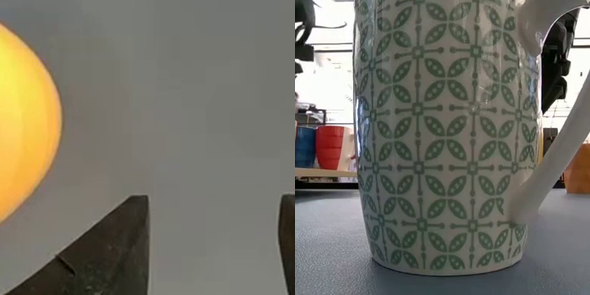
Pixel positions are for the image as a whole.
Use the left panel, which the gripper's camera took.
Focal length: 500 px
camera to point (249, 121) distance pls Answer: roughly 0.216 meters
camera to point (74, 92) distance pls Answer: roughly 0.228 meters
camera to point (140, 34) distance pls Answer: roughly 0.221 meters
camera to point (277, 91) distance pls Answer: roughly 0.213 meters
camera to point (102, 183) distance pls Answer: roughly 0.229 meters
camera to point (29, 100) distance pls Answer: roughly 0.160 meters
